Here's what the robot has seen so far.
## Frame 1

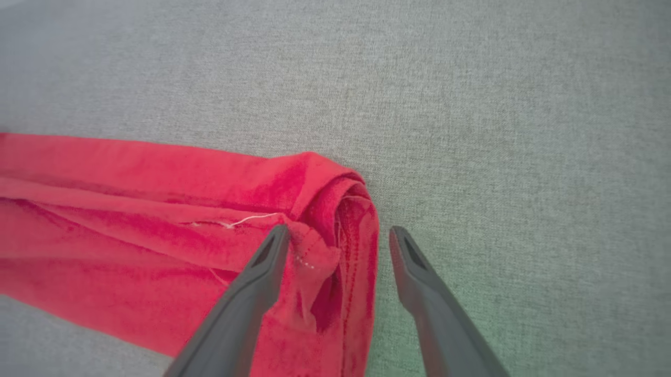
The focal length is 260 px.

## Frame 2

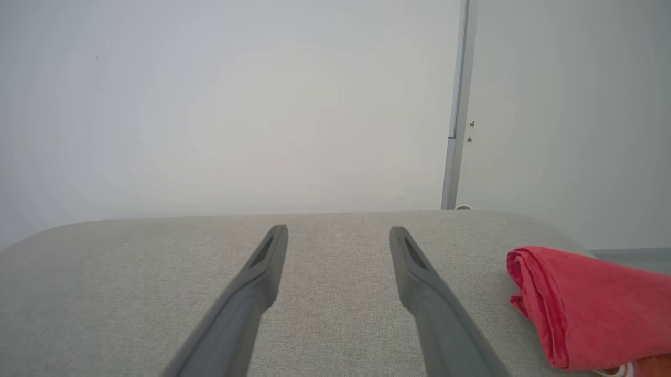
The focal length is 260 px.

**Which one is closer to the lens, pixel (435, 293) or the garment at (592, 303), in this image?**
Pixel (435, 293).

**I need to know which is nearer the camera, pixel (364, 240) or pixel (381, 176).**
Pixel (364, 240).

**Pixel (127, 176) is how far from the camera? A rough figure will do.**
Approx. 26 inches.

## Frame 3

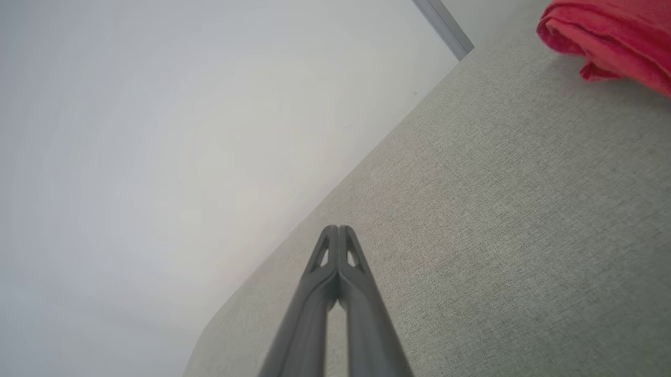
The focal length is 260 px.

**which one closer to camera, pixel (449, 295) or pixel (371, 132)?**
Pixel (449, 295).

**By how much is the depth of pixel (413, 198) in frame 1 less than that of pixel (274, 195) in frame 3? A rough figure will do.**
17 inches.

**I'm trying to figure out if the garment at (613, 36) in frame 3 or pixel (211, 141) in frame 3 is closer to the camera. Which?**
The garment at (613, 36) in frame 3.

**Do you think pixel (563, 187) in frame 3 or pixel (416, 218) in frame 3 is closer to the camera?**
Pixel (563, 187) in frame 3.

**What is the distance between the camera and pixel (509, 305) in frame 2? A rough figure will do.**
Approx. 10 inches.

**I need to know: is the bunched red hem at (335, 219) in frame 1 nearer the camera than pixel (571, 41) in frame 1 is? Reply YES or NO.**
YES.

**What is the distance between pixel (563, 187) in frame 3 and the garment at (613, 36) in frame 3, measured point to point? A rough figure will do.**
Approx. 4 inches.

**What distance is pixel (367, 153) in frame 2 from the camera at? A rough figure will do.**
Approx. 24 inches.

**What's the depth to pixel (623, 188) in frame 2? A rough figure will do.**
Approx. 27 inches.

